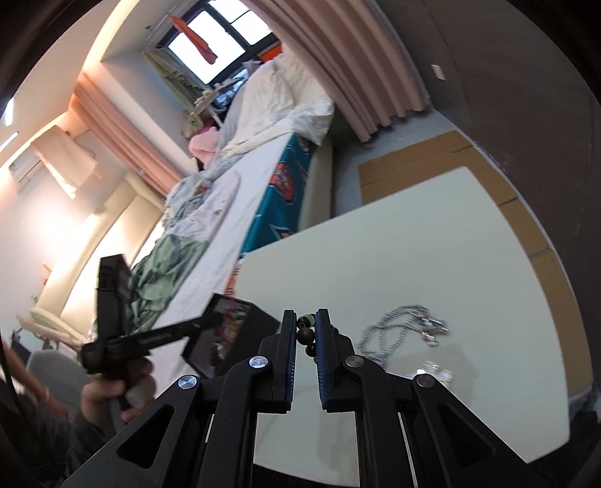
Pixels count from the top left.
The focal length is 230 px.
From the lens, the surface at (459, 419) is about 0.041 m away.
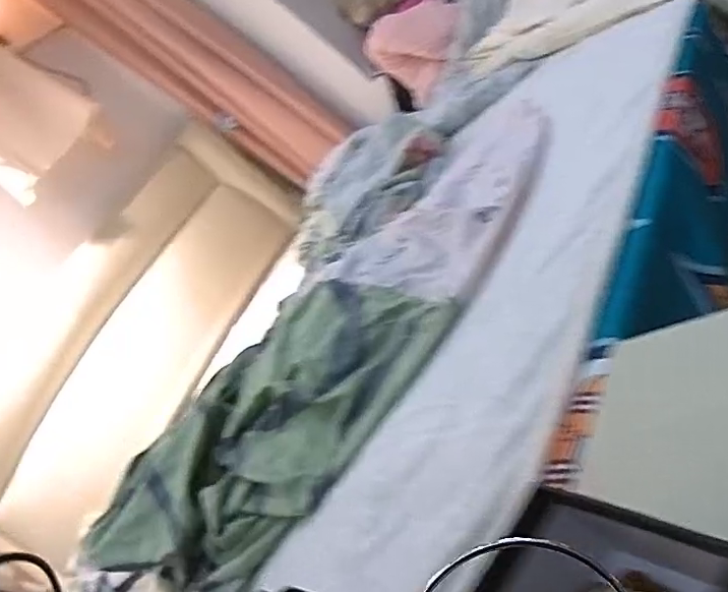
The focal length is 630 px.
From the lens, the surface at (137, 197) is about 2.413 m away.
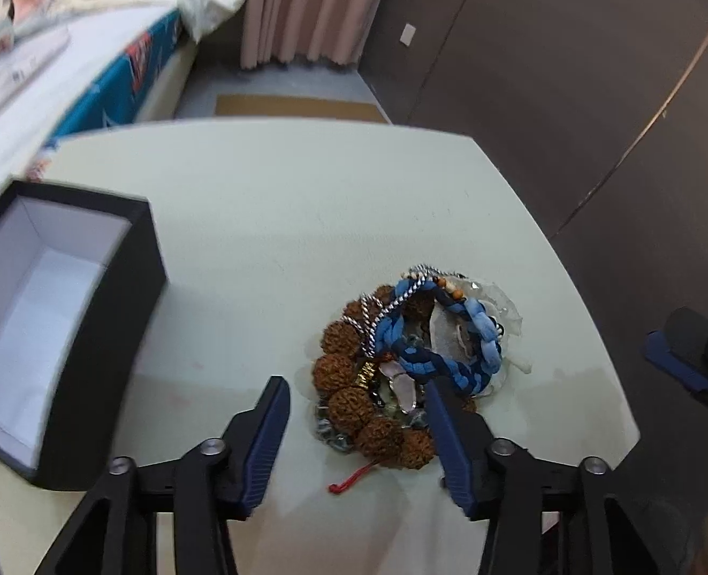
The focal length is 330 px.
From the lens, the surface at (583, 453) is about 0.160 m away.
